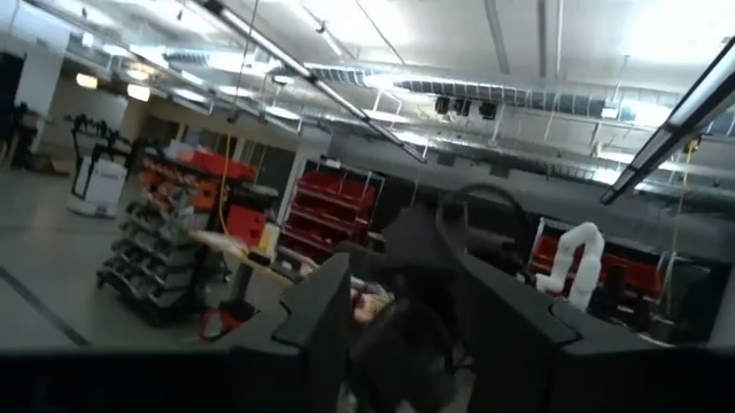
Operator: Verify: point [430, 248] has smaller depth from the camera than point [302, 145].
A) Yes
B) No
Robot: A)
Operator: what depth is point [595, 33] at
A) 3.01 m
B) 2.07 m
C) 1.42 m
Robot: A)
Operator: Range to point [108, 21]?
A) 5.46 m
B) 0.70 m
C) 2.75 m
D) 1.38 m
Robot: A)
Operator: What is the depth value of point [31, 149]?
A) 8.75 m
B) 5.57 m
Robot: B)
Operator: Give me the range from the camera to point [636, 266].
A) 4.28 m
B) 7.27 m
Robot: A)
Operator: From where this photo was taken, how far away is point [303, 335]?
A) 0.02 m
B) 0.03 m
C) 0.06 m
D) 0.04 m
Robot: C)
